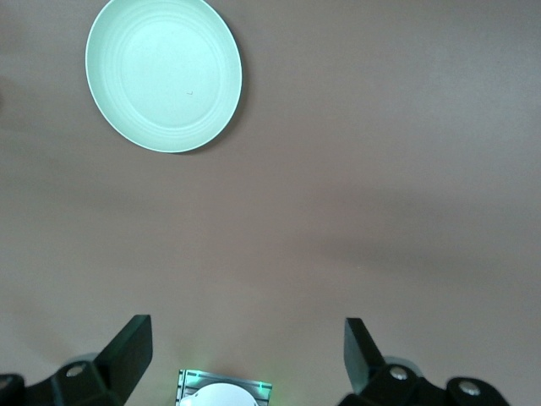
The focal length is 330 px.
Query: Report the depth value at the pale green round plate near (164, 69).
Result: Roughly 48.7 centimetres
Query: Where do I need to move, side to side and up and down, to be pointing at the pale green round plate near (164, 69)?
Result: 14.8 centimetres left; 22.2 centimetres up
